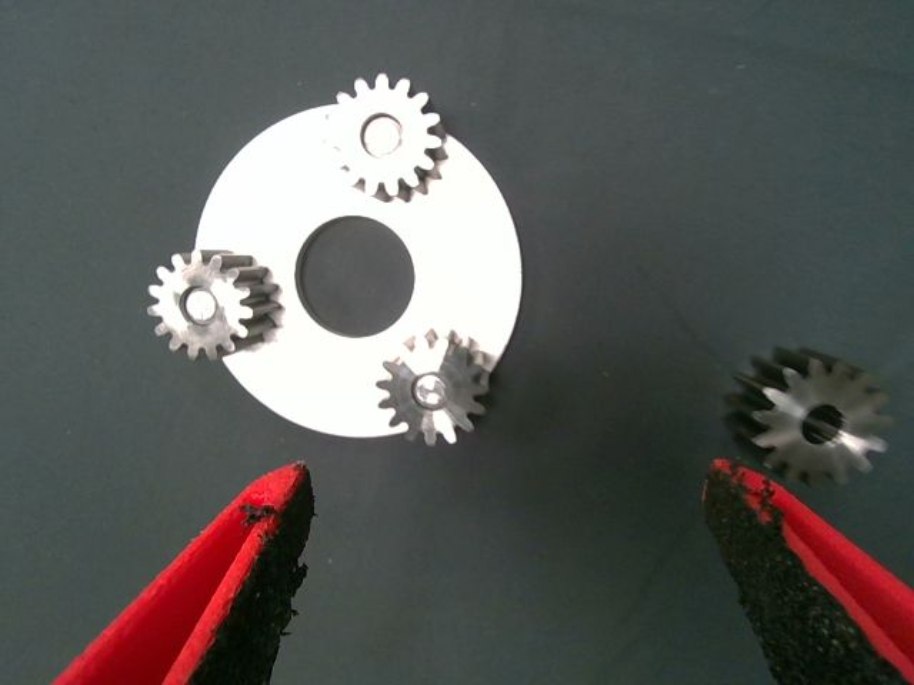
(1) To avoid crossing, the arm entering from the image's left edge should take which object, the smaller gear at pixel 386,139 or the small gear at pixel 217,303?
1. the small gear
2. the smaller gear
Solution: 1
(2) Which side of the small gear at pixel 217,303 would you tap to send it away from the middle of the picture, left or right?
1. left
2. right
Solution: 2
